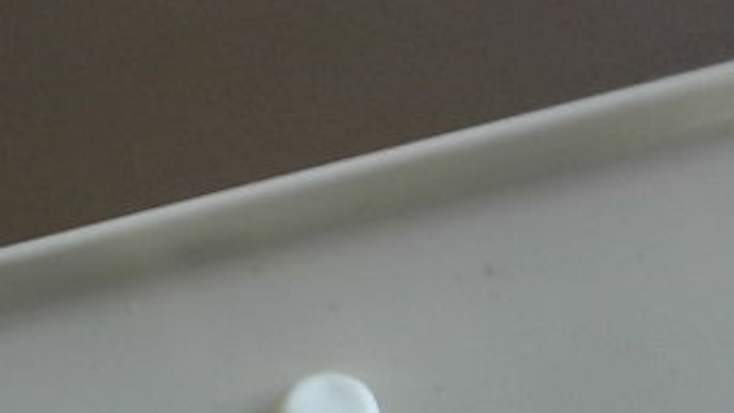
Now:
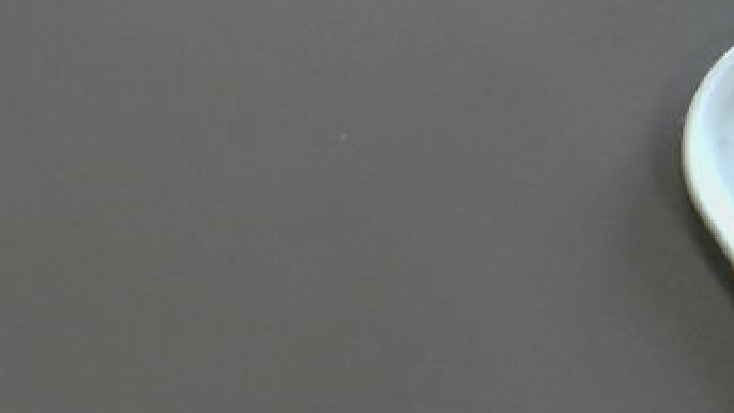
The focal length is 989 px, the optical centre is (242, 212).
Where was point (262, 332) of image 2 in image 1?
out of view
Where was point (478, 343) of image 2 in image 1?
out of view
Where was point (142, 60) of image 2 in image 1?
out of view
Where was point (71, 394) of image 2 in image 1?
out of view
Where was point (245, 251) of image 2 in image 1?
out of view
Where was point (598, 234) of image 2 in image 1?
out of view
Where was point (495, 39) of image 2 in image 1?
out of view
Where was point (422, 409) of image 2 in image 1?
out of view
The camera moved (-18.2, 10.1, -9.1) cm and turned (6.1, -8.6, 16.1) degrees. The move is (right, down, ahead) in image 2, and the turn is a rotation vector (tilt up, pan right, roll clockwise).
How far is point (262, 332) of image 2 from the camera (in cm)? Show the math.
In image 1: out of view, so can't triangulate
Estimated depth ~ 30.9 cm
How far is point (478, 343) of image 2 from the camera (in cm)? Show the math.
In image 1: out of view, so can't triangulate
Estimated depth ~ 29.0 cm
